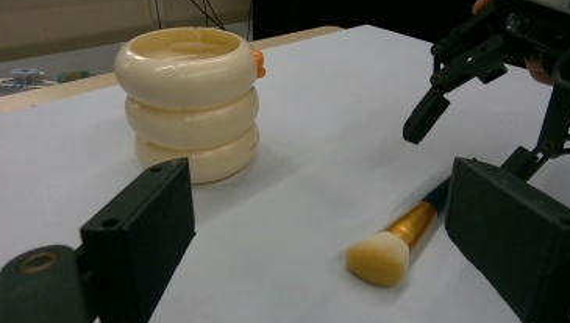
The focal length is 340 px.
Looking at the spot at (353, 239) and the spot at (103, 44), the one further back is the spot at (103, 44).
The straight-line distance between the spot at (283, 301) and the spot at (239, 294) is 2.6 centimetres.
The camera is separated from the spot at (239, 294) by 19.8 centimetres.
